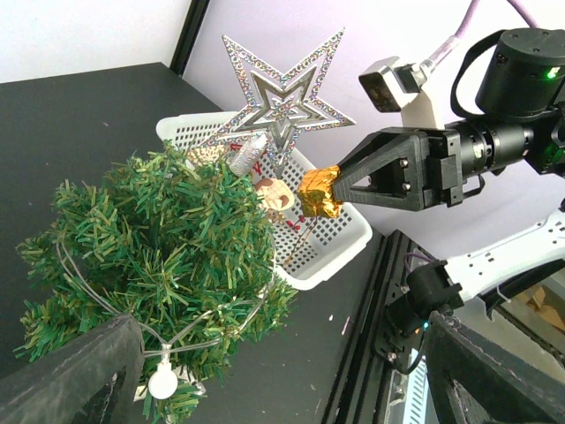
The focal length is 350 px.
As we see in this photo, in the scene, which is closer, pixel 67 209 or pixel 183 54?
pixel 67 209

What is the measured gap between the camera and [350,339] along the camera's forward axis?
0.579 meters

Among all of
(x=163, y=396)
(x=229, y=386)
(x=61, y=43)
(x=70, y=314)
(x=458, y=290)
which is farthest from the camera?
(x=61, y=43)

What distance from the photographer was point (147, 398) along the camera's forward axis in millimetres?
246

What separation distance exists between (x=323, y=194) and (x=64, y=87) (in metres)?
0.601

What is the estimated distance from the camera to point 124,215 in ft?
0.783

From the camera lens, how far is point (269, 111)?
18.3cm

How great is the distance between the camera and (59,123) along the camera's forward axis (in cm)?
57.1

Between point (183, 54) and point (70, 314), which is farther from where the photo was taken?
point (183, 54)

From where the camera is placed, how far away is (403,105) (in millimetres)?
292

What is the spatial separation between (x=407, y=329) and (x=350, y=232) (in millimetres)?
199

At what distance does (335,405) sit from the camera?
1.588 ft

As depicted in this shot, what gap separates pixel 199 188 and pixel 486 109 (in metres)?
0.261

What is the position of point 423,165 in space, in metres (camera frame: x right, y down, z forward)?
(0.116, -0.041, 0.289)

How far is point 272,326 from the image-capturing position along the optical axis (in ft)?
0.777

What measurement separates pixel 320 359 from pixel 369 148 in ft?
1.126

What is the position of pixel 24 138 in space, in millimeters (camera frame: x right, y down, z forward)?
(-391, -115, 515)

